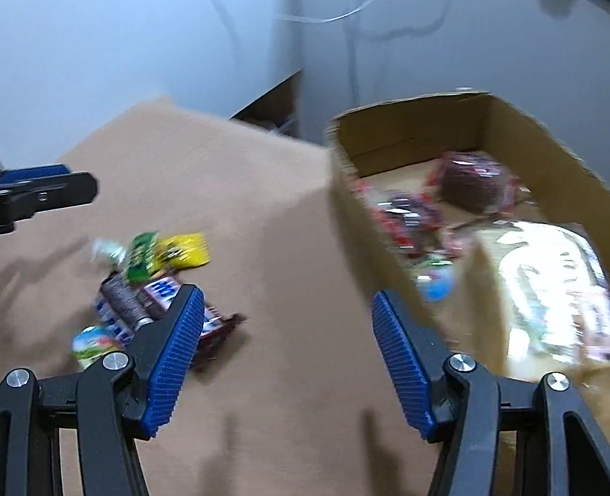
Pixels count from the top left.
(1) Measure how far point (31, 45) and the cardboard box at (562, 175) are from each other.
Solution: 20.8 in
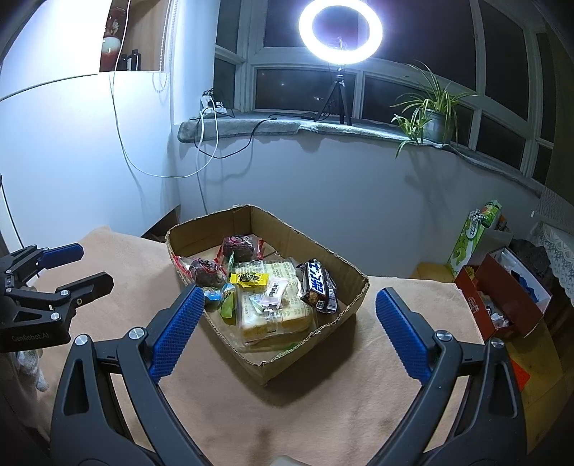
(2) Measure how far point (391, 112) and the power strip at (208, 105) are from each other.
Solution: 42.0 in
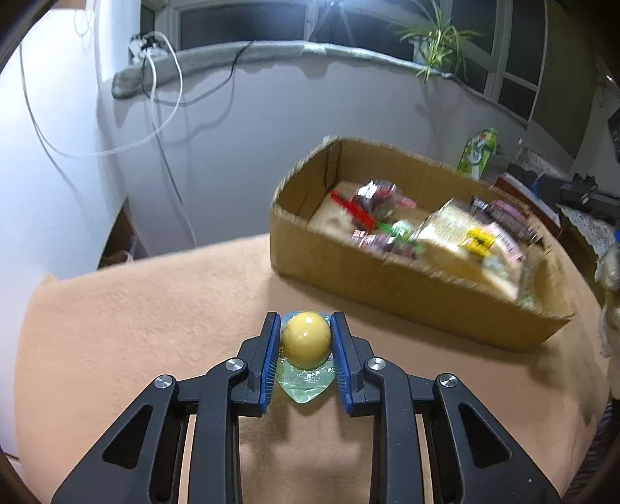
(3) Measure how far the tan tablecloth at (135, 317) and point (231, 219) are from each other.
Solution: 20.9 in
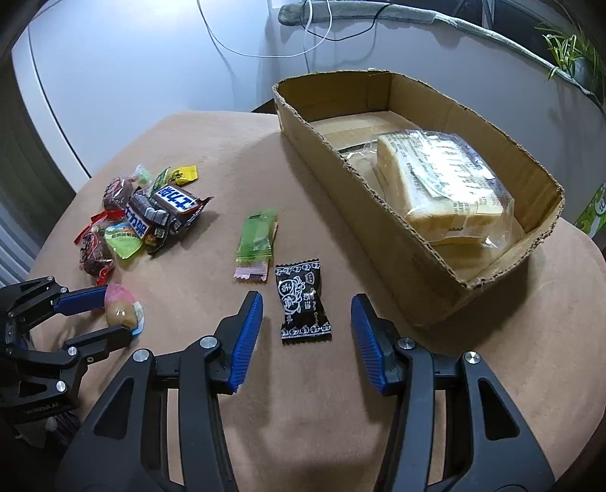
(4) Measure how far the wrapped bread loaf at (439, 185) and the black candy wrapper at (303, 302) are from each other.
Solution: 4.5 in
